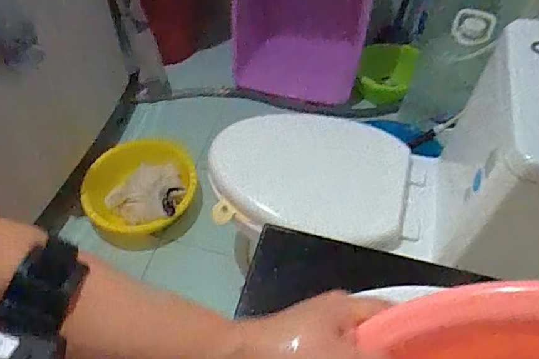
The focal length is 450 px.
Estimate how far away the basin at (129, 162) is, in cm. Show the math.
Endpoints: (80, 187), (197, 187)
True size ≈ 36.7 cm
Apparent size = 197 - 80 = 117 px
Depth = focal length × true size / apparent size = 450 × 36.7 / 117 = 141.2 cm
